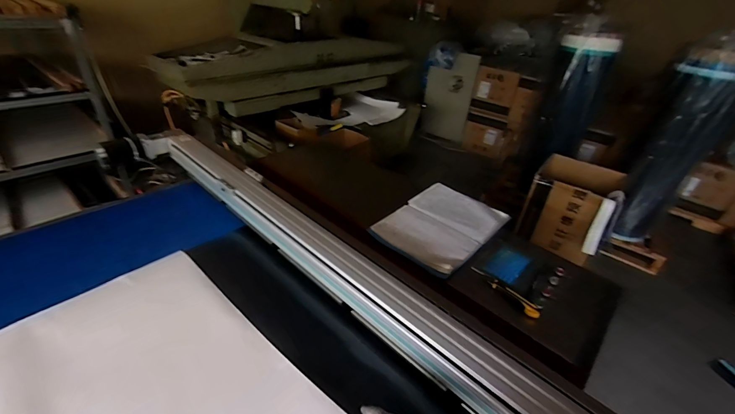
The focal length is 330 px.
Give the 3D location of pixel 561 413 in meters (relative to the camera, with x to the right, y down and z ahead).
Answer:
(0.316, 0.336, 0.541)

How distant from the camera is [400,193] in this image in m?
1.699

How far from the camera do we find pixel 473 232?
43.39 inches

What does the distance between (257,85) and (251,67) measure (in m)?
0.125

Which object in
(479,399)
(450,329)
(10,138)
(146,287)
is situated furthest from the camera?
(10,138)

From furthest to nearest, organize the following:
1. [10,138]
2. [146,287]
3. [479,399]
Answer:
[10,138] → [146,287] → [479,399]

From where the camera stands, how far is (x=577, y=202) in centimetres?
179.9

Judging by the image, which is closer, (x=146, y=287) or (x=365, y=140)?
(x=146, y=287)

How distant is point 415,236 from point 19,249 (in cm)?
116.6

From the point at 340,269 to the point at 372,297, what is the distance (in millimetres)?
105

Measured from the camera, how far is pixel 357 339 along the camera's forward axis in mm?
823

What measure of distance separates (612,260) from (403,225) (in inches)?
68.30

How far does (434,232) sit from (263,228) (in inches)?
21.64

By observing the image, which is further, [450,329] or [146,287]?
[146,287]

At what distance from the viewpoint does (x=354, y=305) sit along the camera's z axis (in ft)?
2.524

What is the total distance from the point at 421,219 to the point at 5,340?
3.543ft

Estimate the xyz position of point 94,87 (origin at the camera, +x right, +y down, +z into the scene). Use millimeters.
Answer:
(-1488, -652, 1809)

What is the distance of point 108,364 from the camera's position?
68.3cm

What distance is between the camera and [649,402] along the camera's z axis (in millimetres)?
1499

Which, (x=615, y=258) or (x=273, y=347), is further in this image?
(x=615, y=258)

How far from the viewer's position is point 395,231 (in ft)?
3.523

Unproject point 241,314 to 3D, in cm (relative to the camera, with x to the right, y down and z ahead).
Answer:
(-30.1, 25.6, 79.4)

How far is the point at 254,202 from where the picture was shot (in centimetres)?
97.2
